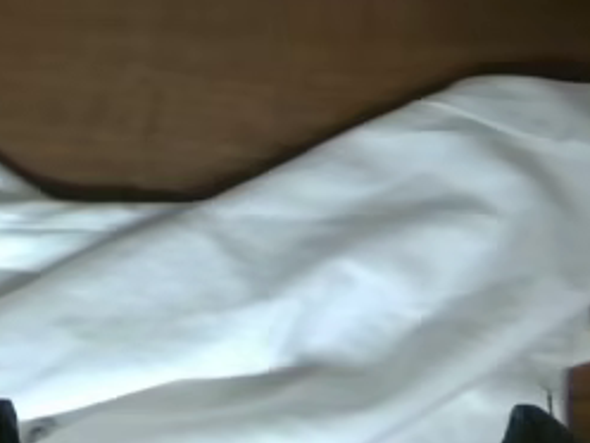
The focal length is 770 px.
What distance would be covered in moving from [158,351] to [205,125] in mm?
88

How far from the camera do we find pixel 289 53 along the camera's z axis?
0.976ft

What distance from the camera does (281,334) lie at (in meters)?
0.29

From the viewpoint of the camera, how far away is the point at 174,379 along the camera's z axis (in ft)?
0.95

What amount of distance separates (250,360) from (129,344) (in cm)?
4.5

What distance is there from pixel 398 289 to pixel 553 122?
8.3 cm

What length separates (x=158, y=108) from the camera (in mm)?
299

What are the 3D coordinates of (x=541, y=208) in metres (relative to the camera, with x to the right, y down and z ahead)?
(0.089, -0.005, 0.283)

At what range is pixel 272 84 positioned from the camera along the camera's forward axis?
298mm

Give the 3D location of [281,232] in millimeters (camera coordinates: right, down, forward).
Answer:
(-5, 4, 290)

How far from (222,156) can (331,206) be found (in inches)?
1.85

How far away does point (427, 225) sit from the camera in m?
0.28

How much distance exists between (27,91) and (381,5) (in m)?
0.14

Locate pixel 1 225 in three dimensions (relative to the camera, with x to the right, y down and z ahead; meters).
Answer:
(-0.116, 0.001, 0.300)

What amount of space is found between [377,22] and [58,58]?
0.413 feet

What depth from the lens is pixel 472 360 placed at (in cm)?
28.3

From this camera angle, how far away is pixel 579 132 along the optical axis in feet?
0.92

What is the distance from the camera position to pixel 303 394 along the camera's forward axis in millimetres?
287
